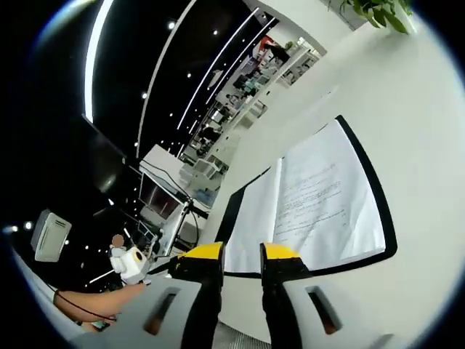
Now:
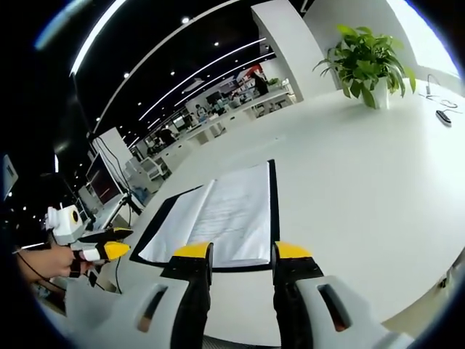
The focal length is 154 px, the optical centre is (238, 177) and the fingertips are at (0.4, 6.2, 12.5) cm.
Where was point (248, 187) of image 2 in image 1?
[328, 155]
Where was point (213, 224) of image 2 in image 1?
[300, 213]
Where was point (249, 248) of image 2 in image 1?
[360, 236]
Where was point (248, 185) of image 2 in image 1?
[327, 152]
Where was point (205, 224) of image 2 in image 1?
[289, 215]
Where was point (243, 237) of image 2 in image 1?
[348, 223]
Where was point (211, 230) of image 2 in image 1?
[300, 222]
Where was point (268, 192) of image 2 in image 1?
[355, 155]
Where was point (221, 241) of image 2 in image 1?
[319, 234]
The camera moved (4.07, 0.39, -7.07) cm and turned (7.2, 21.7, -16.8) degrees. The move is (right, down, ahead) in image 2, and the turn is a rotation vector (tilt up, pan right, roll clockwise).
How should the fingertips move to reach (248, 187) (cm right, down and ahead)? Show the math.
In image 1: (328, 155)
Lens distortion: too large to triangulate
Estimated depth ≈ 37.0 cm
Right of the camera ≈ 2.2 cm
Down from the camera ≈ 2.5 cm
Offset = (right, down, depth) - fingertips = (2.2, 2.5, 37.0) - (0.4, 6.2, 12.5) = (1.8, -3.7, 24.5) cm
Would the fingertips close on that exact spot? no
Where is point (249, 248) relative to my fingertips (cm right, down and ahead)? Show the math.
In image 1: (360, 236)
Lens distortion: too large to triangulate
Estimated depth ≈ 21.7 cm
Right of the camera ≈ 1.6 cm
Down from the camera ≈ 10.8 cm
Offset = (right, down, depth) - fingertips = (1.6, 10.8, 21.7) - (0.4, 6.2, 12.5) = (1.2, 4.6, 9.2) cm
Would the fingertips close on that exact spot? no
